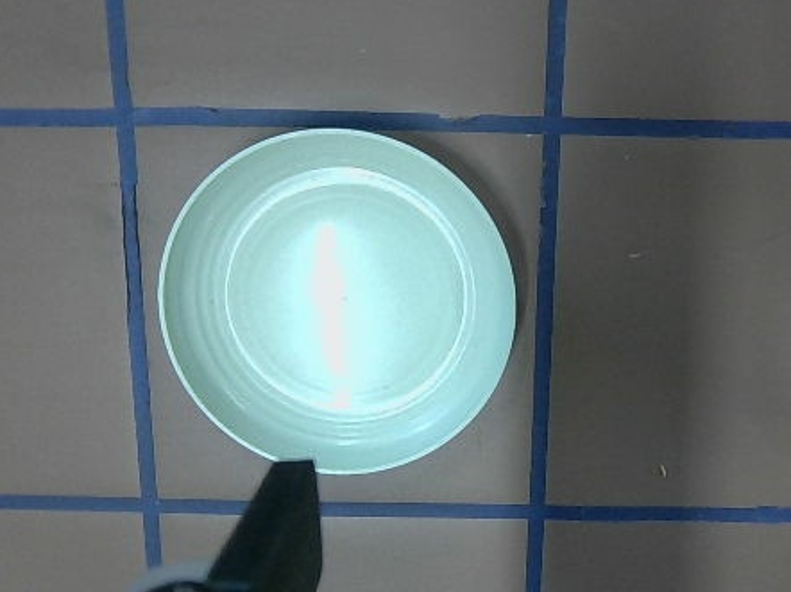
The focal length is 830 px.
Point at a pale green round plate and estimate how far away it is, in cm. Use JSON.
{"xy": [337, 297], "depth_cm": 48.3}
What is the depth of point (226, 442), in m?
0.499
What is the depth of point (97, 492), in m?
0.502
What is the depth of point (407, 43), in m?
0.466
